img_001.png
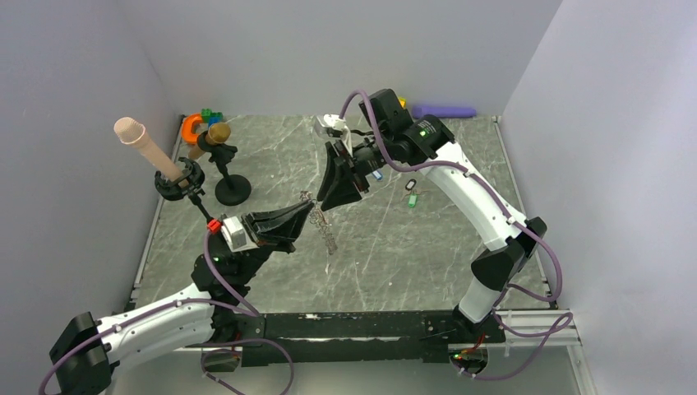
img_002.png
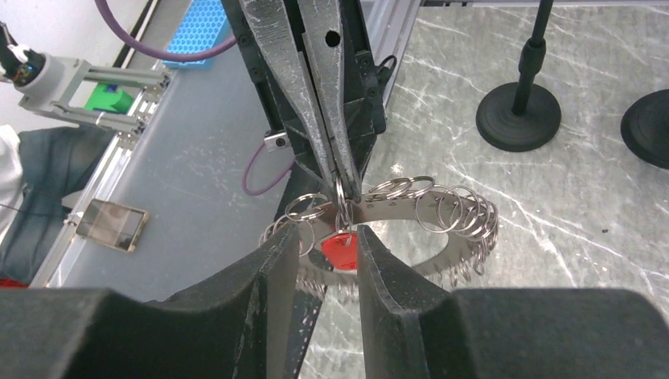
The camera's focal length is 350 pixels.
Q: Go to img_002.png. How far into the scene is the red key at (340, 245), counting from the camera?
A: 17.6 centimeters
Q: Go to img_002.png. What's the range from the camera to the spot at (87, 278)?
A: 64.5 centimeters
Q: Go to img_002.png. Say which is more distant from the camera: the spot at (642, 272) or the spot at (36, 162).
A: The spot at (36, 162)
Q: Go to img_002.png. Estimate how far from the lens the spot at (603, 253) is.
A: 40.8 centimeters
